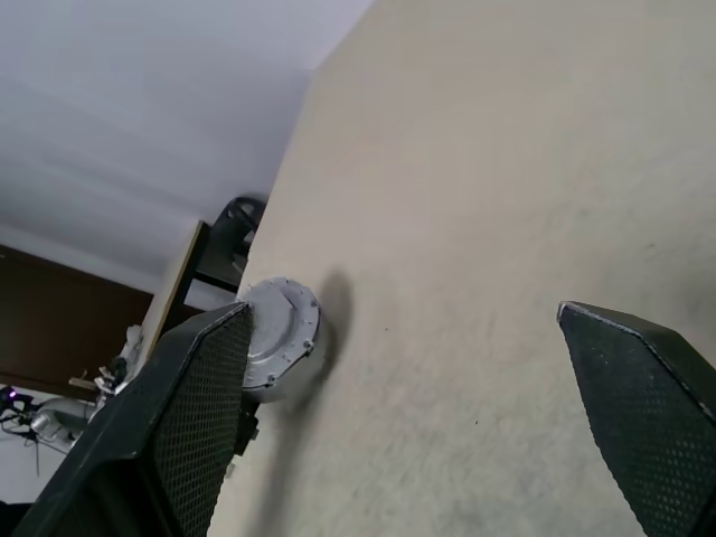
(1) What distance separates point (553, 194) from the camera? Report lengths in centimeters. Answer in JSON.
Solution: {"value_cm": 21.4}
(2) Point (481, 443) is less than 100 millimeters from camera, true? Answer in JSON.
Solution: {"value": false}
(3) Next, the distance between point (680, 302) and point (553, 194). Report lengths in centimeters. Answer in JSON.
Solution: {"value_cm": 8.3}
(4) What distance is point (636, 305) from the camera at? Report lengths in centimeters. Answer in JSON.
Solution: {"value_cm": 16.0}
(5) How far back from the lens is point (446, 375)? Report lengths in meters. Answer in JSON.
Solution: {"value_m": 0.231}
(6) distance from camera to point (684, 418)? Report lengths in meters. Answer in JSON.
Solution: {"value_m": 0.064}
